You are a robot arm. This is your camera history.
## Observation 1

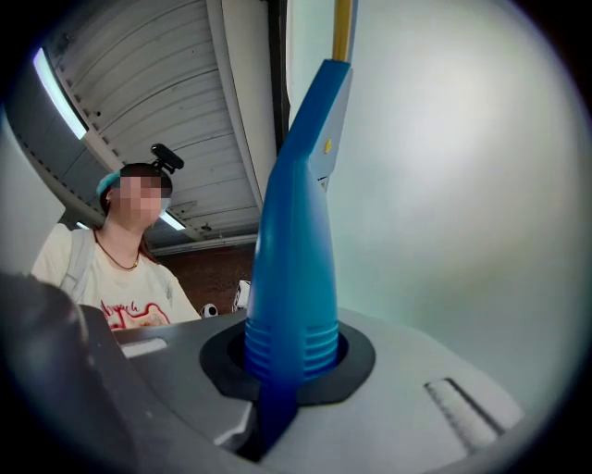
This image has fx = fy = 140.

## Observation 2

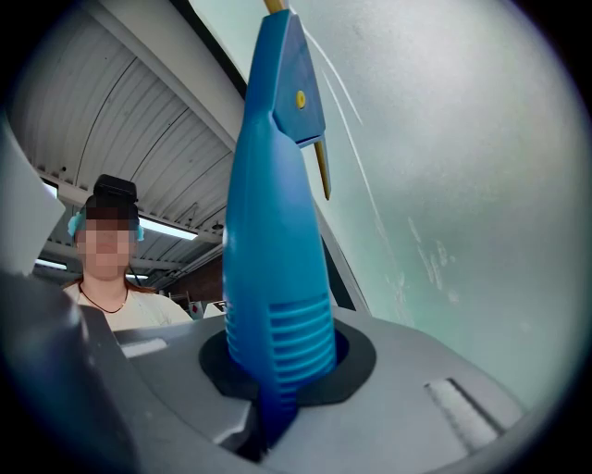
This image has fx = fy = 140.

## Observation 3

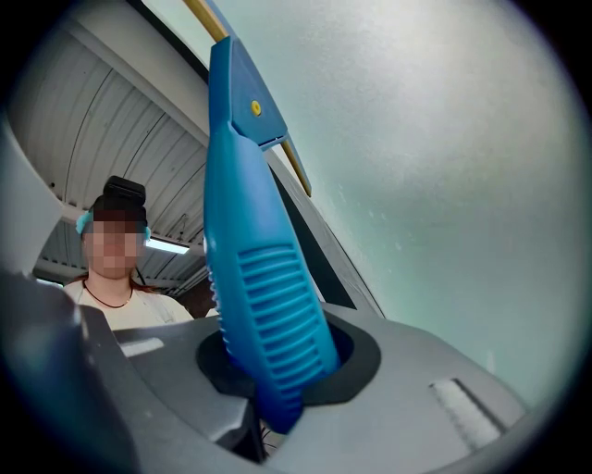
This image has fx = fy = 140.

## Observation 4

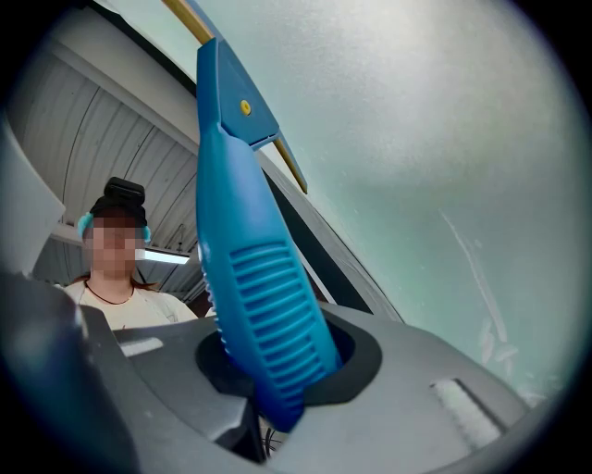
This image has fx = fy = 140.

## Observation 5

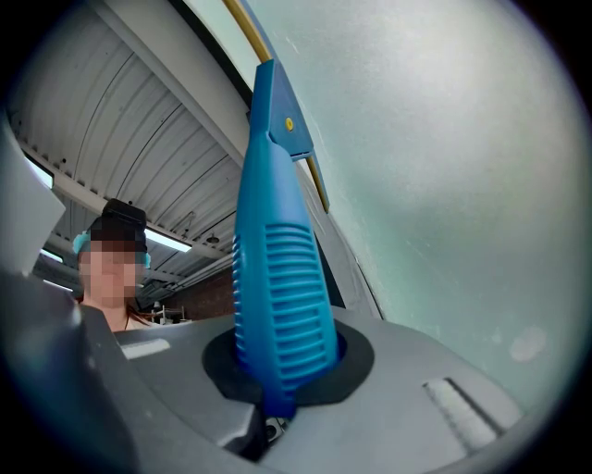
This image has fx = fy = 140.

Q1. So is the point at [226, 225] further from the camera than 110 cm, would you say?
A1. Yes

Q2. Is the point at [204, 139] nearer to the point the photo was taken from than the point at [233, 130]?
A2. No

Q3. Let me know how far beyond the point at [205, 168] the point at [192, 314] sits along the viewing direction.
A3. Approx. 136 cm

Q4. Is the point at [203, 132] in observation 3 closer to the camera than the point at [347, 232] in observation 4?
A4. No

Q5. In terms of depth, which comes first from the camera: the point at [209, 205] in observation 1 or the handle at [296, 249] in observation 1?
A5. The handle at [296, 249] in observation 1

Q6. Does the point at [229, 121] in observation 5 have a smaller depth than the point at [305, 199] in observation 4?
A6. No

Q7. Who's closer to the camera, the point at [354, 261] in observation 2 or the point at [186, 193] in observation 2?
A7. The point at [354, 261] in observation 2

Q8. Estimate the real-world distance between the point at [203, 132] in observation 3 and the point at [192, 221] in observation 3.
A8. Approx. 153 cm

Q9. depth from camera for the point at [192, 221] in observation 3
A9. Approx. 204 cm

